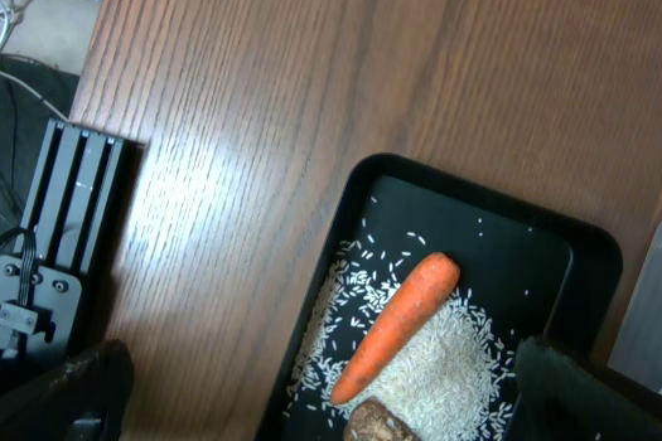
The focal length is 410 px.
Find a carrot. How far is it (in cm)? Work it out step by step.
Position in the image: (418, 300)
Edge pixels: (339, 403), (449, 259)
Apparent size = sqrt((449 - 339)^2 + (403 - 259)^2) = 181 px
Actual size: about 13.3 cm
Depth = focal length * actual size / apparent size = 410 * 13.3 / 181 = 30.1 cm
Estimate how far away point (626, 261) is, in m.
0.300
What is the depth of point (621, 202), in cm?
29.9
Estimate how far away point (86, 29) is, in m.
1.102
